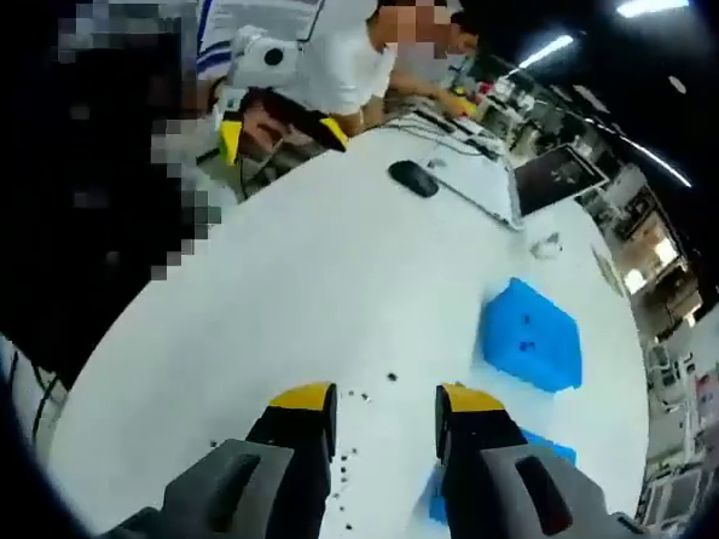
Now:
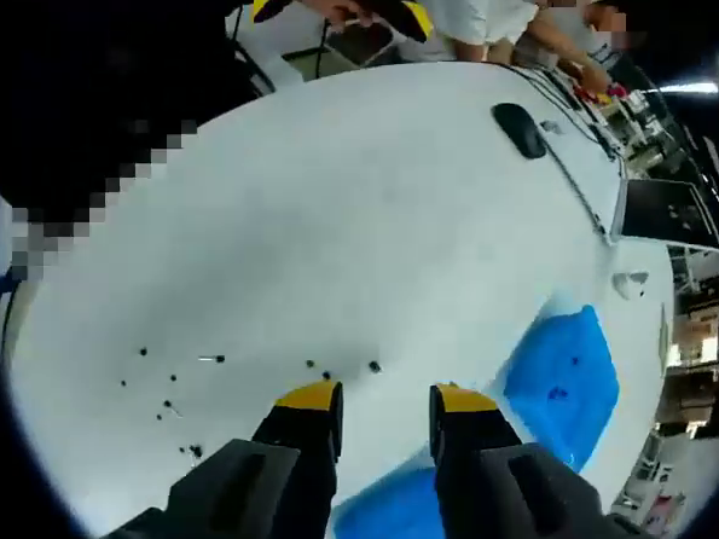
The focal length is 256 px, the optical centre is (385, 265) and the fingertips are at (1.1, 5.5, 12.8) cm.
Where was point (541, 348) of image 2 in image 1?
[495, 320]
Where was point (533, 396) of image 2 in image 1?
[509, 353]
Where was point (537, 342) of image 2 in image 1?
[490, 317]
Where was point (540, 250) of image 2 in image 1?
[462, 259]
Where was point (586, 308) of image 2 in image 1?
[513, 280]
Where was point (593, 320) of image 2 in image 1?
[524, 287]
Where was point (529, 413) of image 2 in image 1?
[512, 366]
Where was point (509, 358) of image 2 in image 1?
[476, 337]
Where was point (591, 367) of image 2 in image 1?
[543, 319]
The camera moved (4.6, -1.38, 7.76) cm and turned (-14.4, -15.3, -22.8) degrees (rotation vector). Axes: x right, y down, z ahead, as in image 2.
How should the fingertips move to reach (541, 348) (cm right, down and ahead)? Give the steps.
In image 1: (495, 320)
Lens distortion: too large to triangulate
Estimated depth ≈ 20.2 cm
Right of the camera ≈ 14.9 cm
Down from the camera ≈ 8.0 cm
From the fingertips = (right, down, depth) - fingertips = (14.9, 8.0, 20.2) - (1.1, 5.5, 12.8) = (13.8, 2.5, 7.4) cm
Between the fingers? no
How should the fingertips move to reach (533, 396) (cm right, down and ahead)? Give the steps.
In image 1: (509, 353)
Lens distortion: too large to triangulate
Estimated depth ≈ 16.3 cm
Right of the camera ≈ 12.1 cm
Down from the camera ≈ 10.8 cm
From the fingertips = (right, down, depth) - fingertips = (12.1, 10.8, 16.3) - (1.1, 5.5, 12.8) = (11.0, 5.3, 3.5) cm
Between the fingers? no
